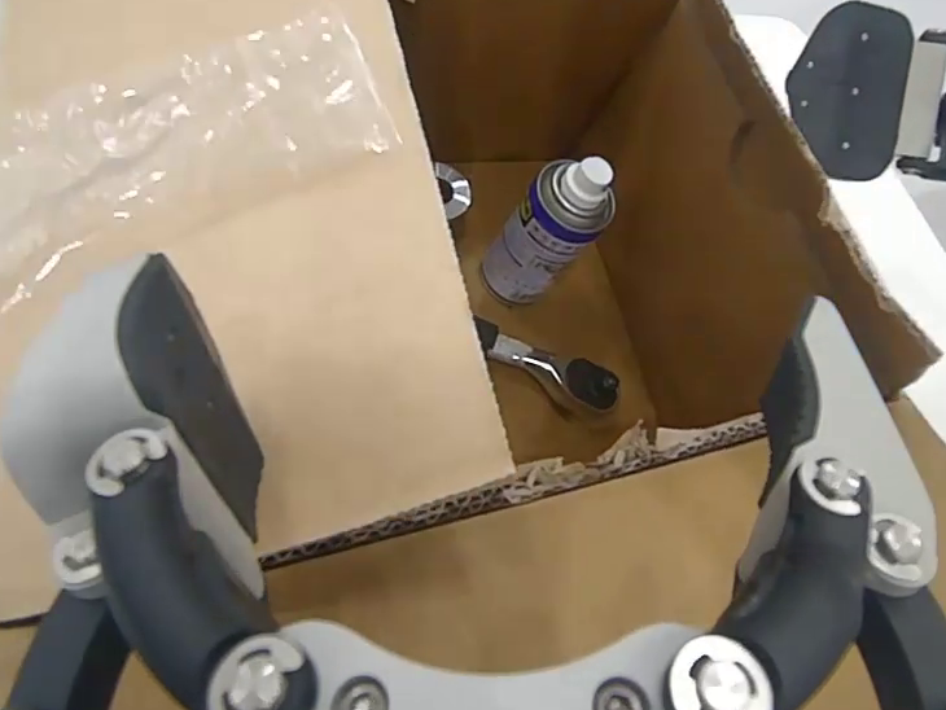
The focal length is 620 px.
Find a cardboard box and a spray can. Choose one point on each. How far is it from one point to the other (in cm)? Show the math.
Cardboard box: pixel (560, 17), depth ≈ 31.7 cm
Spray can: pixel (565, 207), depth ≈ 30.2 cm
Offset across the image ≈ 10.0 cm
Depth offset = 31.7 - 30.2 = 1.5 cm
Distance = √(offset across the image² + depth offset²) = √(10.0² + 1.5²) = 10.1 cm
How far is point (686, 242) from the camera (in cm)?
33.4
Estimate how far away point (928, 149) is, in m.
0.20
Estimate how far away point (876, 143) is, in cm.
20.3
